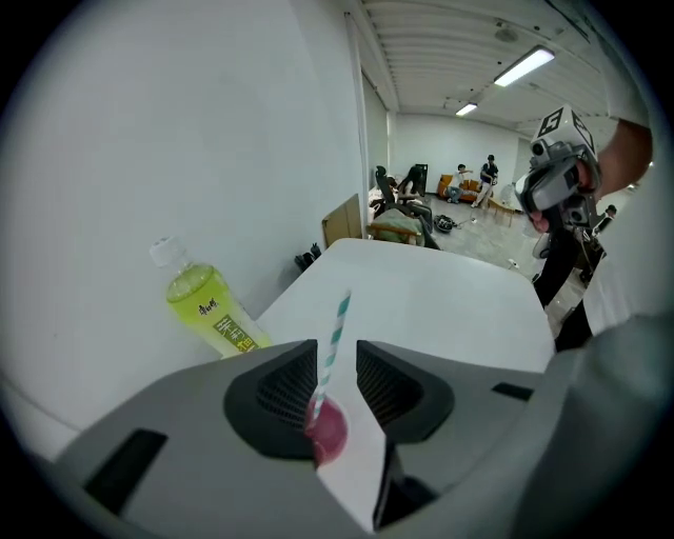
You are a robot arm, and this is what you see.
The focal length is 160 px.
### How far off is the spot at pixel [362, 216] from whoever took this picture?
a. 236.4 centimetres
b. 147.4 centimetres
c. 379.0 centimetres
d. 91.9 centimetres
b

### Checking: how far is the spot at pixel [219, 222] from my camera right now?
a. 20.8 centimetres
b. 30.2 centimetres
b

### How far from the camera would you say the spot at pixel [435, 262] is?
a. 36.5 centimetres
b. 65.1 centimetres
a

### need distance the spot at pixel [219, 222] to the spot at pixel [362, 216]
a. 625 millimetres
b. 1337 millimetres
b

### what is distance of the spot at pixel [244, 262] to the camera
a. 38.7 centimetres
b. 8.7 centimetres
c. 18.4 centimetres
a

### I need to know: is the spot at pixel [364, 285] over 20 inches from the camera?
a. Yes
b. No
b

